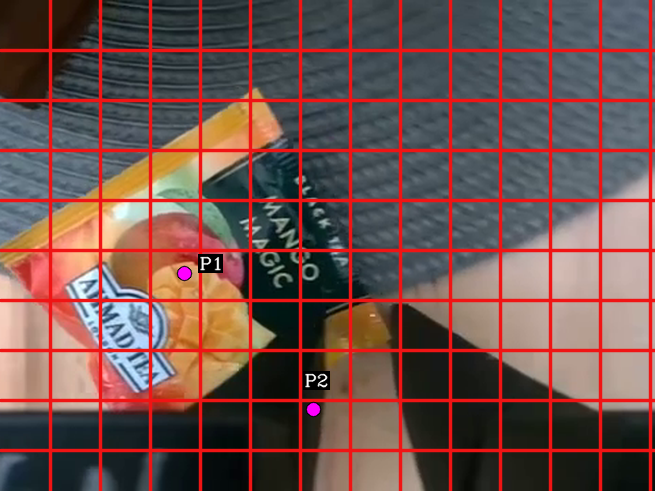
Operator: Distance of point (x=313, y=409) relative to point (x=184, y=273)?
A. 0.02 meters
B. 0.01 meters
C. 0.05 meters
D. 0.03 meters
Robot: C
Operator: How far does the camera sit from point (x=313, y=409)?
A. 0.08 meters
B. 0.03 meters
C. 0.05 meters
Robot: A
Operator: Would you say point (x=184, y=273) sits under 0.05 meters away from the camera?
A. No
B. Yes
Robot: A
